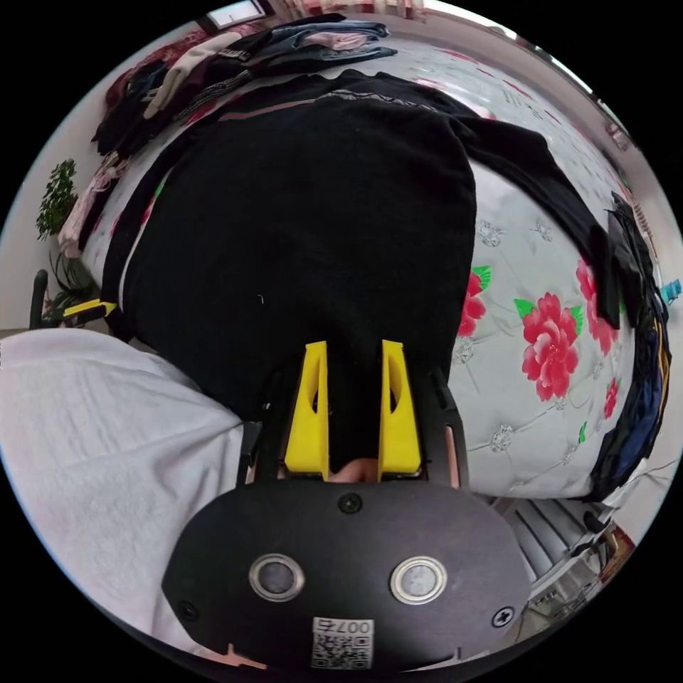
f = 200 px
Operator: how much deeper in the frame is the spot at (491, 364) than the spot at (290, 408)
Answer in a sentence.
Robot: The camera's distance to the spot at (491, 364) is greater than its distance to the spot at (290, 408) by 7.7cm.
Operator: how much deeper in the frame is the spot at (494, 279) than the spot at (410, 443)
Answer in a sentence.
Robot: The camera's distance to the spot at (494, 279) is greater than its distance to the spot at (410, 443) by 9.0cm.
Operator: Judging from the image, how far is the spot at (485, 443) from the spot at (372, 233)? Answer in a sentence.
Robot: The distance separating the spot at (485, 443) and the spot at (372, 233) is roughly 22.4cm.
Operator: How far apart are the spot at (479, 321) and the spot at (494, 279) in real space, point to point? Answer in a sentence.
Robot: The distance separating the spot at (479, 321) and the spot at (494, 279) is roughly 4.7cm.
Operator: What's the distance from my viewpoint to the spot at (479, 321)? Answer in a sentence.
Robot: From where the picture was taken, the spot at (479, 321) is about 15.6cm away.
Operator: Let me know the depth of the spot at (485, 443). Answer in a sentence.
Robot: In camera coordinates, the spot at (485, 443) has a depth of 15.1cm.
